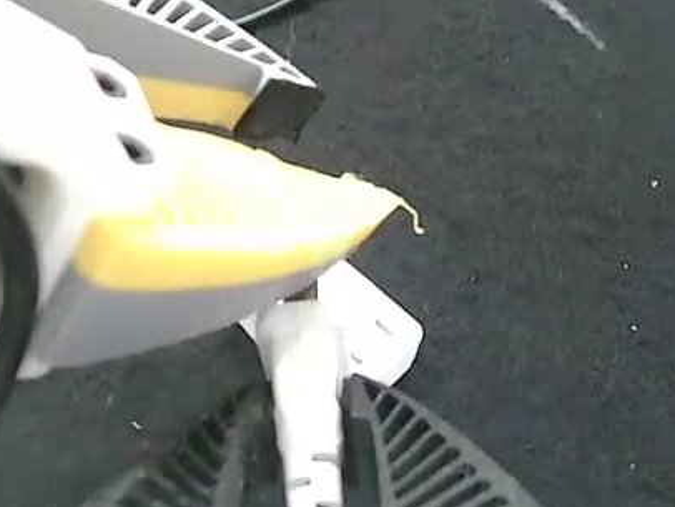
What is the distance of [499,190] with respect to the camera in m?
0.255

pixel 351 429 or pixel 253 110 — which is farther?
pixel 253 110

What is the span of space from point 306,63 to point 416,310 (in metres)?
0.101

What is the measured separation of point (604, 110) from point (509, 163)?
0.050 meters

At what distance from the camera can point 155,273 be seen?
85mm

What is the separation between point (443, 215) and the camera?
24.6 cm

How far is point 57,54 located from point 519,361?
173mm

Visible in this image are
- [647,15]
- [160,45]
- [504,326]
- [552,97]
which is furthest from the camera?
[647,15]

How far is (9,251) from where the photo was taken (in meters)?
0.075

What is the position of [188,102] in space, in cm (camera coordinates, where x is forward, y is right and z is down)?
(13.4, -2.6, -2.6)

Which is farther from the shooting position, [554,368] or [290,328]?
[554,368]

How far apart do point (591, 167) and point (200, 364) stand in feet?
0.504

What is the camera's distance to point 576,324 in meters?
0.231

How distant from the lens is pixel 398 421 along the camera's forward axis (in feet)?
0.368

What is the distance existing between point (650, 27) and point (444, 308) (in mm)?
169

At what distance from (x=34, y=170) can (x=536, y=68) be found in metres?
0.246

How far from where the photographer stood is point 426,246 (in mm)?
239

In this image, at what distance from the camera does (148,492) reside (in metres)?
0.091

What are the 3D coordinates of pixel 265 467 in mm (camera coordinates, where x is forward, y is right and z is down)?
(111, -11, 32)

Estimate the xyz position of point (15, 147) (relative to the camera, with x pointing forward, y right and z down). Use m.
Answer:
(0.072, -0.030, -0.010)

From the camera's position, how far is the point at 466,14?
299 mm

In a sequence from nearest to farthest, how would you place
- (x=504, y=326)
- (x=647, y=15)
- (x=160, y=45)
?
(x=160, y=45) → (x=504, y=326) → (x=647, y=15)

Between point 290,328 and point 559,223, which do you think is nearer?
point 290,328
